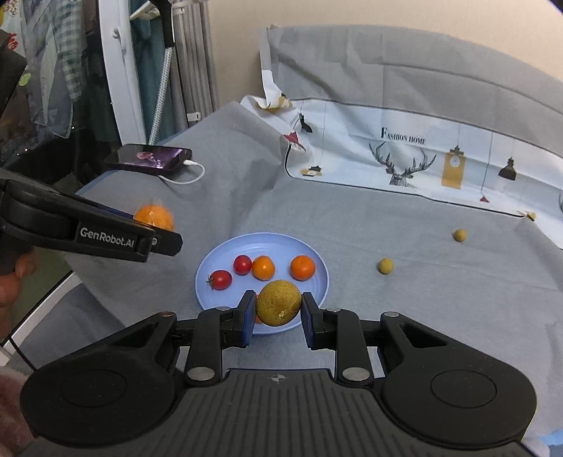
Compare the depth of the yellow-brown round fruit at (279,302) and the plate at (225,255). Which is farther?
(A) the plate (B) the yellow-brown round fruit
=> A
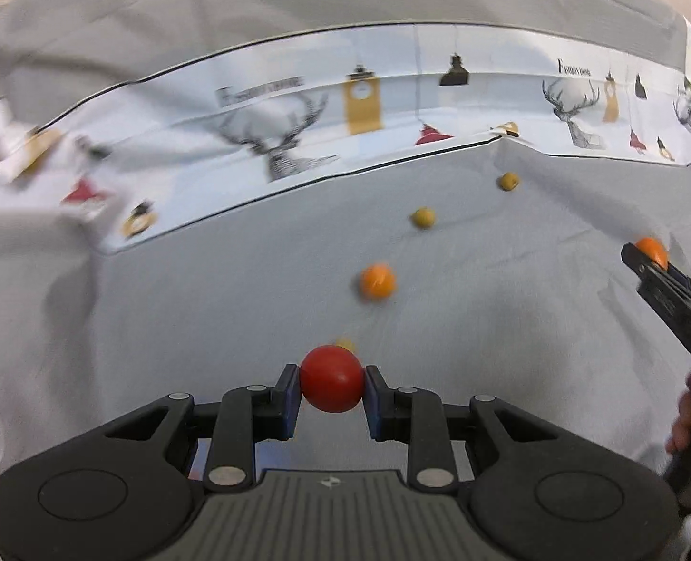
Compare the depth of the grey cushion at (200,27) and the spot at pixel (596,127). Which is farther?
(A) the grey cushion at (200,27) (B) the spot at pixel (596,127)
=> B
